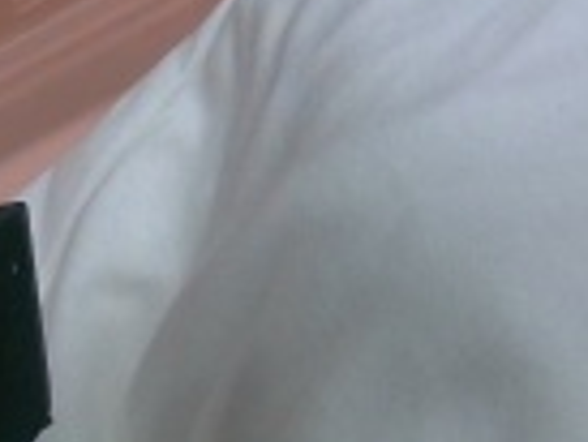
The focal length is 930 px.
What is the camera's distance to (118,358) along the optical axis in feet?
0.46

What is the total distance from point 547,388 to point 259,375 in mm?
36

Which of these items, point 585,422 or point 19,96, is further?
point 19,96

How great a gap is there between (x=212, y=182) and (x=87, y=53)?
3.32 inches

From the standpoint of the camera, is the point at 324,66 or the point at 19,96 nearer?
the point at 324,66

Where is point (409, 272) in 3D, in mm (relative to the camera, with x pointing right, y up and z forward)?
(13, -6, 102)

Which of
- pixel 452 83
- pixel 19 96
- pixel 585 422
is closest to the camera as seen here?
pixel 585 422

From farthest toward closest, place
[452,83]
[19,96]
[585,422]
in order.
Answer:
[19,96], [452,83], [585,422]

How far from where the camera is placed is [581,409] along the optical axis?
89 millimetres

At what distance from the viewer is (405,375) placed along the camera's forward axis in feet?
0.32

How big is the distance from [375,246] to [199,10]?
12.4cm

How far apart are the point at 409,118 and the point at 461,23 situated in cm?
1.6

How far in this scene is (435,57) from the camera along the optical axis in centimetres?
11.6

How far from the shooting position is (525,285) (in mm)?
96

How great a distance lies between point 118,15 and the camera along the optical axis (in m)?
0.21

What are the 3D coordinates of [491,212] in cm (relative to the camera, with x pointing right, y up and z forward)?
(2.2, 0.1, 10.2)

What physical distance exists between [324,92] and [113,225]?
0.04 m

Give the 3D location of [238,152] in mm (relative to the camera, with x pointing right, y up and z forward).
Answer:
(-7, 10, 135)

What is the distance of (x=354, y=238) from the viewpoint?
0.11m

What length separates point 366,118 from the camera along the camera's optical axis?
0.376ft

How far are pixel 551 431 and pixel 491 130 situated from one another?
36 millimetres

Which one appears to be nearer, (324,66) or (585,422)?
(585,422)

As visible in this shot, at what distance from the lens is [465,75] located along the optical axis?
0.371 ft
